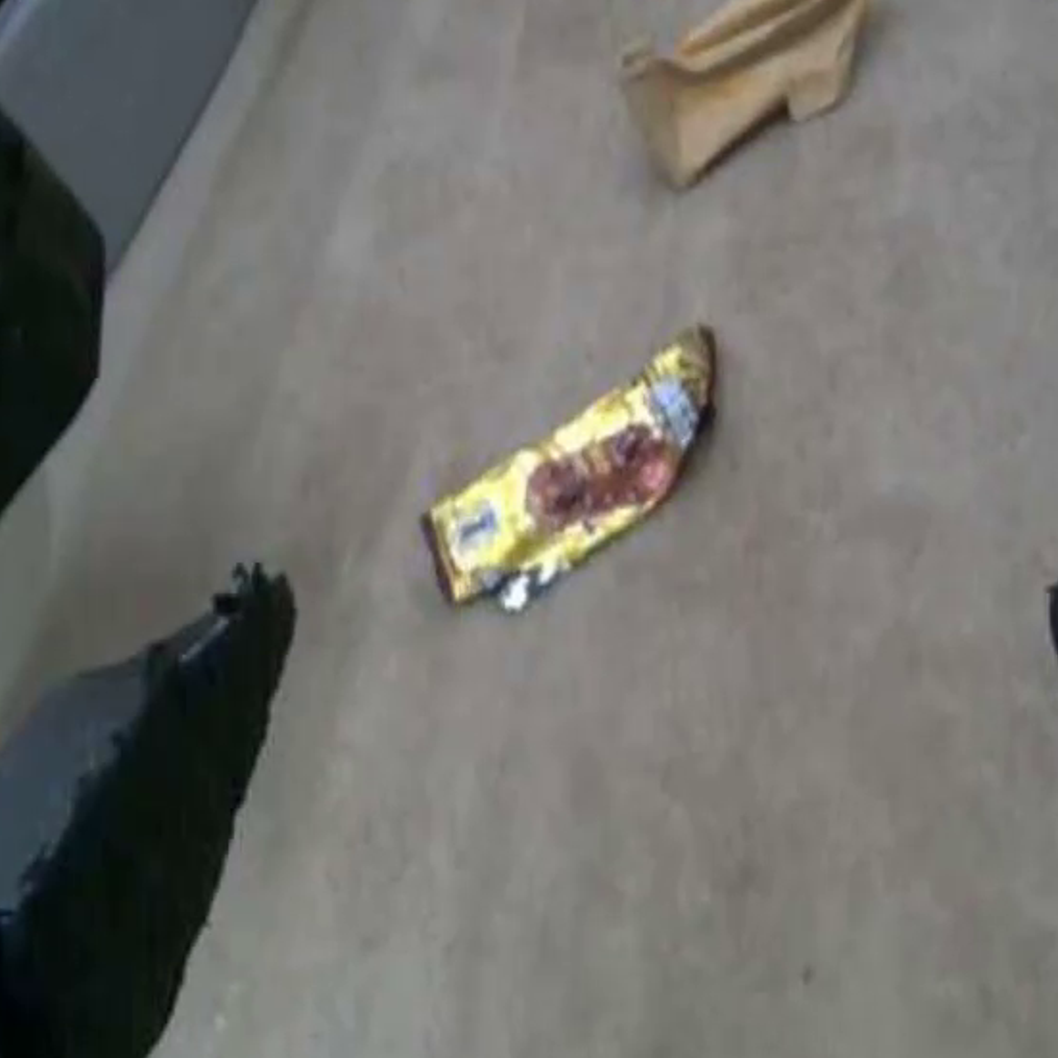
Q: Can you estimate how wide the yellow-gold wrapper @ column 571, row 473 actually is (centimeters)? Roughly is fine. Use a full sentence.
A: Width-wise, the yellow-gold wrapper @ column 571, row 473 comes in at 7 centimeters.
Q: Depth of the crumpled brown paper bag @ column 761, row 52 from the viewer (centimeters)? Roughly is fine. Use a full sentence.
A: Measured from the camera, the crumpled brown paper bag @ column 761, row 52 is 65 centimeters away.
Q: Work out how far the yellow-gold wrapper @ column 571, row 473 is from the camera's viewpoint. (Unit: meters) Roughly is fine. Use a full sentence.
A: The z-distance from the camera to the yellow-gold wrapper @ column 571, row 473 is 0.58 meters.
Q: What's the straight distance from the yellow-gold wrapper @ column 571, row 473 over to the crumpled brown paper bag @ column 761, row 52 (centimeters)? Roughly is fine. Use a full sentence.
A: distance from the yellow-gold wrapper @ column 571, row 473 to the crumpled brown paper bag @ column 761, row 52 is roughly 27 centimeters
